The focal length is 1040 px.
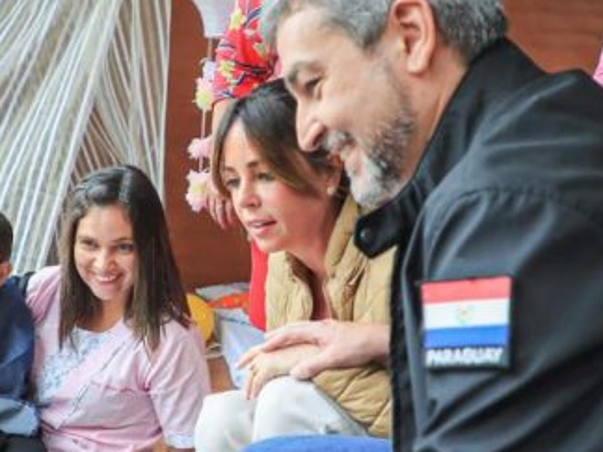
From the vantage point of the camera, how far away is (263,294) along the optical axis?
7.32ft

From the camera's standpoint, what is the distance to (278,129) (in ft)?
5.81

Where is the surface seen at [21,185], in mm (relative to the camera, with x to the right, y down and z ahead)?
(-904, -132, 3346)

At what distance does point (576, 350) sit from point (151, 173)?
3.03m

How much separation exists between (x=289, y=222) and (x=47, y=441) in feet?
2.61

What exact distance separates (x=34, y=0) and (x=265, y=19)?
8.86 ft

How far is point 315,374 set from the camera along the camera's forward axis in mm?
1622

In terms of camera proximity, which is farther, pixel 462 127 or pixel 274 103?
pixel 274 103

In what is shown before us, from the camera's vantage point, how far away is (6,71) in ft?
11.7

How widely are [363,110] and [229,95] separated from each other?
4.15 feet

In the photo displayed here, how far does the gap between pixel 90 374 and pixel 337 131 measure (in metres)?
1.21

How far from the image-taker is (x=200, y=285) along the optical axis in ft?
16.2

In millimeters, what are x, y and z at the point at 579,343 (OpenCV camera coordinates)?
(198, 84, 744)

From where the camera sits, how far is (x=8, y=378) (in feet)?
6.99

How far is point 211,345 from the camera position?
13.4 feet

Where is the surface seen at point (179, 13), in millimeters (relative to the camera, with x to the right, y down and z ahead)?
(-561, -973, 4813)

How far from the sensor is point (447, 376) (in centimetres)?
82

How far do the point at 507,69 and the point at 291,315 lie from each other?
949 millimetres

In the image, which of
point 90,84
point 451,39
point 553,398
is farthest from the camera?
point 90,84

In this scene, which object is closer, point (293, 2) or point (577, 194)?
point (577, 194)

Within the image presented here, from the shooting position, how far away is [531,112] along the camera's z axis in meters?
0.91

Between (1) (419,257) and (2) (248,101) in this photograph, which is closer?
(1) (419,257)

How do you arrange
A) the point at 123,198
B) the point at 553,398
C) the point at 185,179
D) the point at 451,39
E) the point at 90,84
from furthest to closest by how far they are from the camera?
the point at 185,179, the point at 90,84, the point at 123,198, the point at 451,39, the point at 553,398
